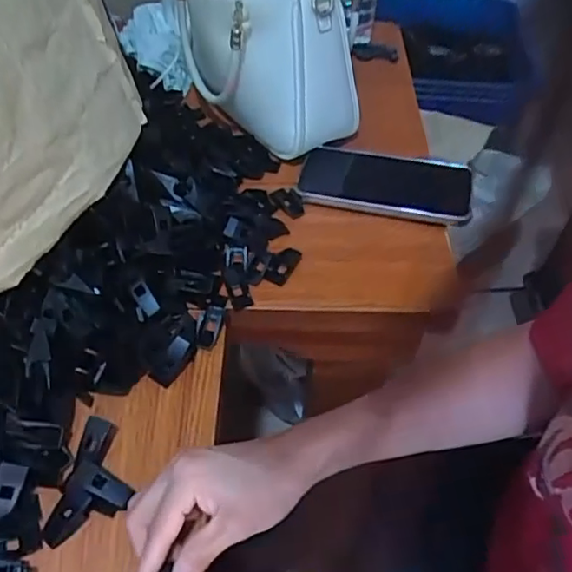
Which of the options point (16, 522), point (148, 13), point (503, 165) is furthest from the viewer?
point (503, 165)

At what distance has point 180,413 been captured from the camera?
17.17 inches

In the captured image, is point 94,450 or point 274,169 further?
point 274,169

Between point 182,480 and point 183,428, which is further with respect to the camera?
point 183,428

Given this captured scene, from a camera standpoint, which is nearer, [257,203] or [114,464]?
[114,464]

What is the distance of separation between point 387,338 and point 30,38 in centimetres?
37.8

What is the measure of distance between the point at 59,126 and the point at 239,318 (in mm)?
211

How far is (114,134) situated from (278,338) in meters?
0.228

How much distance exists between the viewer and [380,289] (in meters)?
0.528

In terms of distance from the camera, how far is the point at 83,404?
0.444m

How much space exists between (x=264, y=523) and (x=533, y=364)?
203 mm

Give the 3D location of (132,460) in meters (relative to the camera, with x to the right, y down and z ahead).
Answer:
(-0.107, 0.121, 0.410)

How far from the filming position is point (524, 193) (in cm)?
98.3

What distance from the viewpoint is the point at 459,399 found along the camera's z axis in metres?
0.402

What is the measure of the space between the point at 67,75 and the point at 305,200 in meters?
0.244

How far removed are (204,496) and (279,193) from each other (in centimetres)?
31.7

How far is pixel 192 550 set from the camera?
348 millimetres

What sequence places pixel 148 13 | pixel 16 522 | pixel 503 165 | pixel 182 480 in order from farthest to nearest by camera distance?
pixel 503 165, pixel 148 13, pixel 16 522, pixel 182 480

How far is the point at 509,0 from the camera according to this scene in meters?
1.437

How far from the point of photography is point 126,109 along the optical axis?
1.628 feet

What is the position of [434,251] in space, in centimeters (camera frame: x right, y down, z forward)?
(13.6, -3.2, 55.2)

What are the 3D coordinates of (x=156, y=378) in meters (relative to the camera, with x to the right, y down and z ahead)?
(-0.100, 0.071, 0.453)

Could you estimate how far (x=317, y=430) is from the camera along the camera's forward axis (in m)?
0.375
